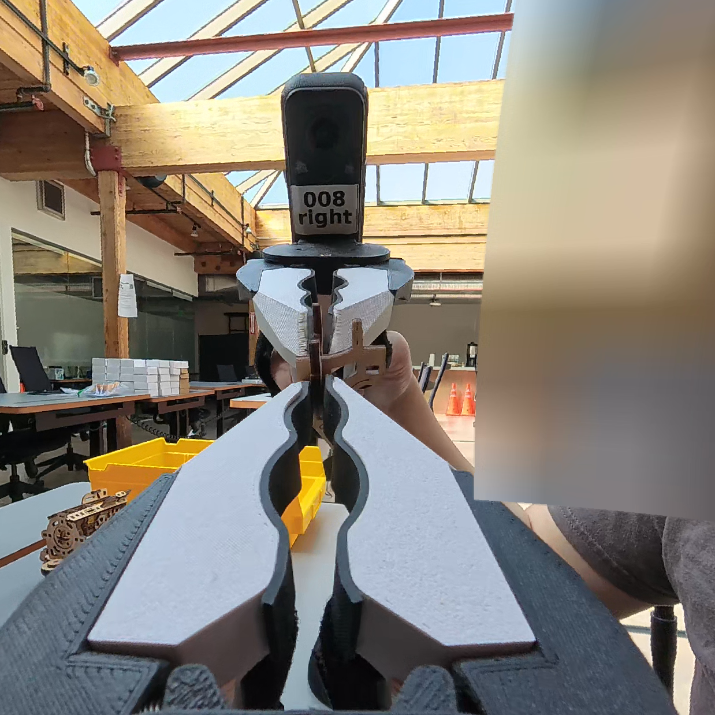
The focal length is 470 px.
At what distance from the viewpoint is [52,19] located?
4056mm

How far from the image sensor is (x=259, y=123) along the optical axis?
4.656 meters

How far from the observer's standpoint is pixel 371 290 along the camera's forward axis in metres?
0.210

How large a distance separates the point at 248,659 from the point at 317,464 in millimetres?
670

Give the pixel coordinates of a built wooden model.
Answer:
[82, 523]

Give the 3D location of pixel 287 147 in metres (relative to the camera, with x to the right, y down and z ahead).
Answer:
(-0.040, -0.110, 0.270)

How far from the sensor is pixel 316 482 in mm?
702

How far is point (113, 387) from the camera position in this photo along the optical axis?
2.886 m

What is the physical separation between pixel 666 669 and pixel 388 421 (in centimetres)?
87.5

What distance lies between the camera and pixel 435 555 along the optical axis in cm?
7.4

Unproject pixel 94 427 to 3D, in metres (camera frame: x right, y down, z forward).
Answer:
(-1.839, 0.499, 3.053)

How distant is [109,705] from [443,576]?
0.163 ft

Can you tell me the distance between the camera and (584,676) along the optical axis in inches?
2.25

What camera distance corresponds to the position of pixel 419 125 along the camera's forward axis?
4.531 m
